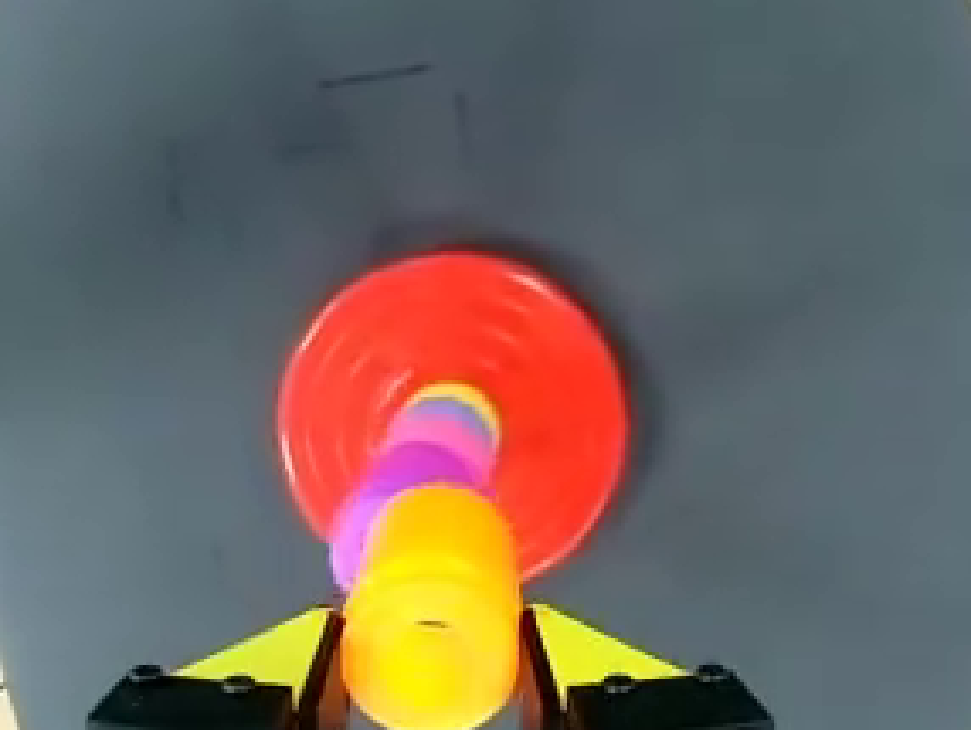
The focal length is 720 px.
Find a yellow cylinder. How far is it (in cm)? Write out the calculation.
Position in the image: (432, 609)
Endpoints: (346, 606), (516, 617)
Apparent size = √((516 − 346)² + (617 − 606)²) = 170 px
Actual size ≈ 2.7 cm
Distance = focal length × actual size / apparent size = 720 × 2.7 / 170 = 11.4 cm
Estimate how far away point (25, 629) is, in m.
0.393
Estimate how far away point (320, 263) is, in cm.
36.0
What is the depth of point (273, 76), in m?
0.356
